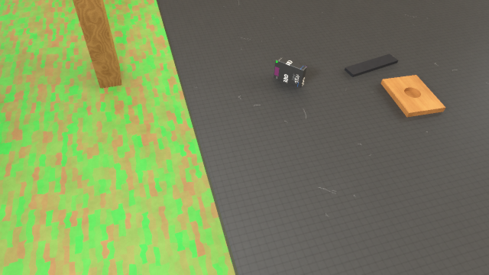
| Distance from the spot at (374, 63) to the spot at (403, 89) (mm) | 86 |
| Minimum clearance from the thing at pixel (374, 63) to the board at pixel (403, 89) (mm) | 35 |
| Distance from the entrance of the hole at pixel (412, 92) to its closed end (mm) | 7 |
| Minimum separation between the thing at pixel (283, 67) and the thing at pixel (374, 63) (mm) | 91 |
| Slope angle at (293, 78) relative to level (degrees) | 90 |
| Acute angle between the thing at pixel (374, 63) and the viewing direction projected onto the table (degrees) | 61 |
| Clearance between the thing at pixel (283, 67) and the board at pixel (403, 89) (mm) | 136 |
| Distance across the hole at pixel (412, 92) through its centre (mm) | 27 |
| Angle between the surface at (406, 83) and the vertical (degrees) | 89 |
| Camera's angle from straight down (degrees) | 44 |
